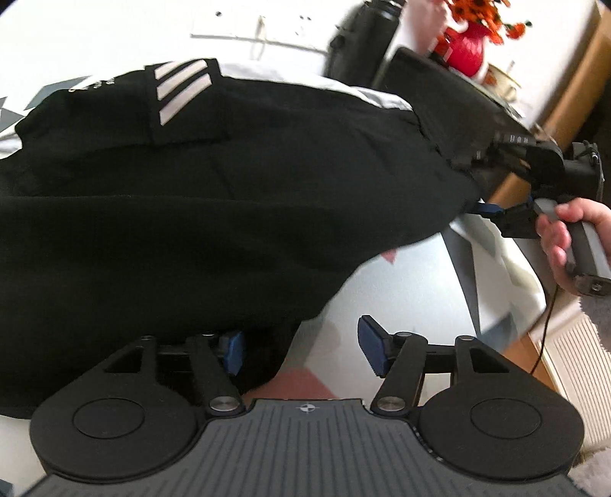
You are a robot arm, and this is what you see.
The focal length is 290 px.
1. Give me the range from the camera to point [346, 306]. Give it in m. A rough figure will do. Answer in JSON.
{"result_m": 0.19}
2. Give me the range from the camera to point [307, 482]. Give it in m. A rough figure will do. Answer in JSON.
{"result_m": 0.04}
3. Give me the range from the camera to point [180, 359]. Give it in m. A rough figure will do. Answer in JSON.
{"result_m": 0.09}
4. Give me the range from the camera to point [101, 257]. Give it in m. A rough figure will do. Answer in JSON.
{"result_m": 0.12}
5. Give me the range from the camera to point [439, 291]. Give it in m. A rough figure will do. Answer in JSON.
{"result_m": 0.23}
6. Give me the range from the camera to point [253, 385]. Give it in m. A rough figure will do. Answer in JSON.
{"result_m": 0.13}
